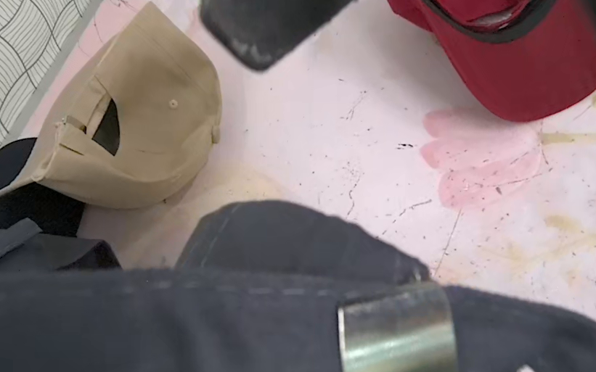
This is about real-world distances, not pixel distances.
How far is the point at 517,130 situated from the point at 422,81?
101 millimetres

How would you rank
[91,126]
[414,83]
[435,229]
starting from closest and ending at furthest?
[435,229] → [91,126] → [414,83]

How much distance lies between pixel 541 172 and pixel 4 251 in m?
0.390

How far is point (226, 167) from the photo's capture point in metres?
0.467

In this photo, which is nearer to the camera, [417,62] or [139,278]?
[139,278]

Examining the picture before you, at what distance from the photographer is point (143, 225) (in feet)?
1.477

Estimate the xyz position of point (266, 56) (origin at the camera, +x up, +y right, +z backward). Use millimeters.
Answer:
(22, -6, -85)

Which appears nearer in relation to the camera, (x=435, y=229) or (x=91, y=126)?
(x=435, y=229)

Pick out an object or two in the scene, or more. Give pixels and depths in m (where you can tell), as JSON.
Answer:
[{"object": "strap", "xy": [106, 341]}, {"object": "beige cap", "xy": [138, 123], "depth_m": 0.478}, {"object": "metal buckle", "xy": [396, 356], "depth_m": 0.077}]

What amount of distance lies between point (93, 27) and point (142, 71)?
24.7 centimetres

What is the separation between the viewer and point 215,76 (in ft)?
1.603

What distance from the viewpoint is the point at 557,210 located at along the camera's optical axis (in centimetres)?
37.4

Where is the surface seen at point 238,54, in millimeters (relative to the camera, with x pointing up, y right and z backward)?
(21, -10, -82)

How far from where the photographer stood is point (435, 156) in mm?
424

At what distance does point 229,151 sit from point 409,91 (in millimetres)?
184

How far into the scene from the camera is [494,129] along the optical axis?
0.425 metres

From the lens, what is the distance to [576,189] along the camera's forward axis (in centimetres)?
38.0

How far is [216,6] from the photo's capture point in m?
0.078
